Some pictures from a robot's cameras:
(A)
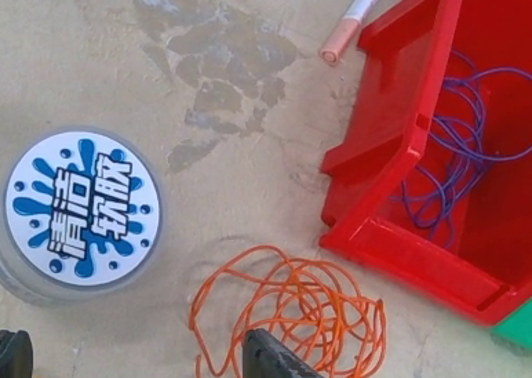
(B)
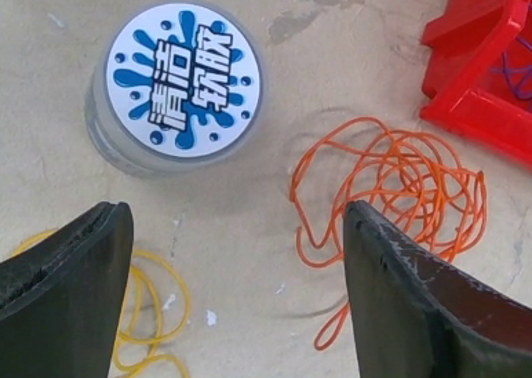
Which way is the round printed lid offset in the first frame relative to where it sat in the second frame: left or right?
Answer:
left
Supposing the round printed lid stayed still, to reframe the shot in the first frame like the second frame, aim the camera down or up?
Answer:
down
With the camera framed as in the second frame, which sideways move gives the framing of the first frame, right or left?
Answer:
right
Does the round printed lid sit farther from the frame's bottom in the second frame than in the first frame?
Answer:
yes
